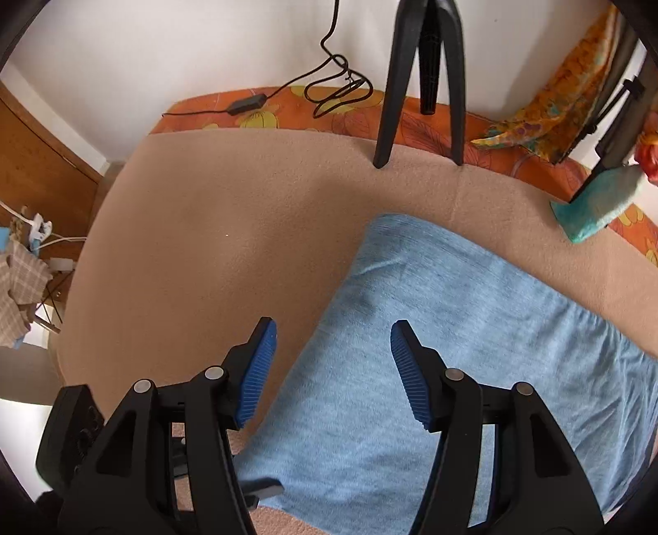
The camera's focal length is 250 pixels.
So which is further, the point located at 288,110 or point 384,378?
Answer: the point located at 288,110
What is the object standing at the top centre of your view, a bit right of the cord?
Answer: It's a black stand with several legs, like a tripod.
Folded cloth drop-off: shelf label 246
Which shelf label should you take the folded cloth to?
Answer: Shelf label 246
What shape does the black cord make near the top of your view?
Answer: Tangled loops
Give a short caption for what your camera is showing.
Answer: Robot gripper over blue fabric
